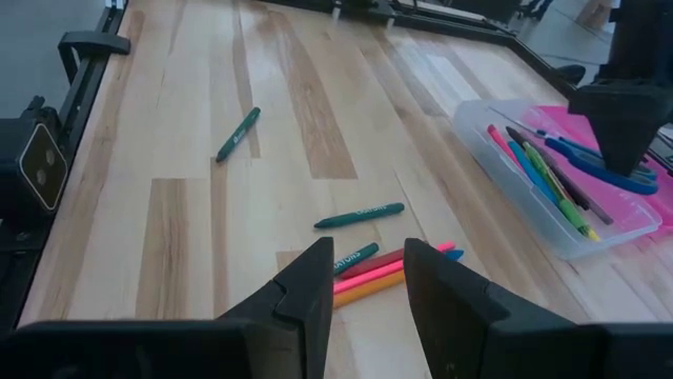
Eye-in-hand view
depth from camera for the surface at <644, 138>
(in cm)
Approximately 27.7 cm
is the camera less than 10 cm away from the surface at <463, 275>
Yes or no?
Yes
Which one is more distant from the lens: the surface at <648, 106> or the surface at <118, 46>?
The surface at <118, 46>
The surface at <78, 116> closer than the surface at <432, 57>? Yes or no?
Yes
